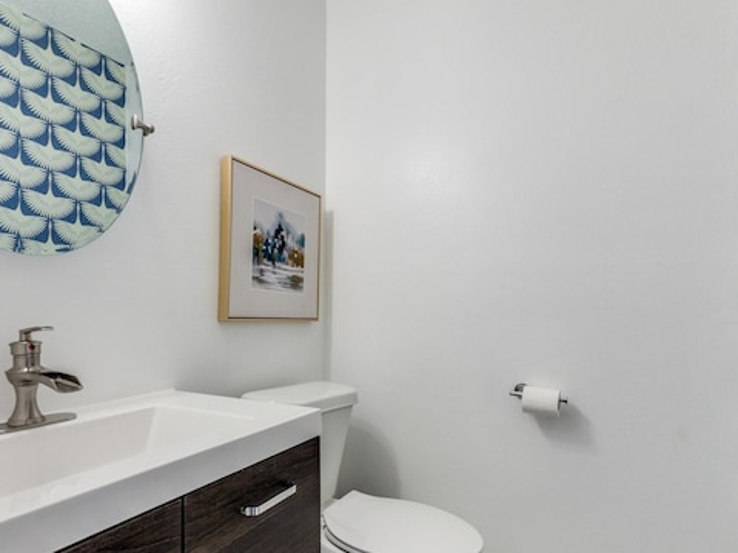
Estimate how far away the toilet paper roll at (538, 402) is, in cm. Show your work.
Opposite edges: (521, 397), (562, 404)
Physical size ≈ 13.2 cm
Apparent size = √((562 − 521)² + (404 − 397)²) = 42 px
Focal length ≈ 440 px
Depth = focal length × physical size ÷ apparent size = 440 × 13.2 ÷ 42 = 138.3 cm
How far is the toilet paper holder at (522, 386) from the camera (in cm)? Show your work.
Opposite edges: (509, 391), (568, 400)
Physical size ≈ 19.8 cm
Apparent size = √((568 − 509)² + (400 − 391)²) = 60 px
Depth = focal length × physical size ÷ apparent size = 440 × 19.8 ÷ 60 = 145.2 cm
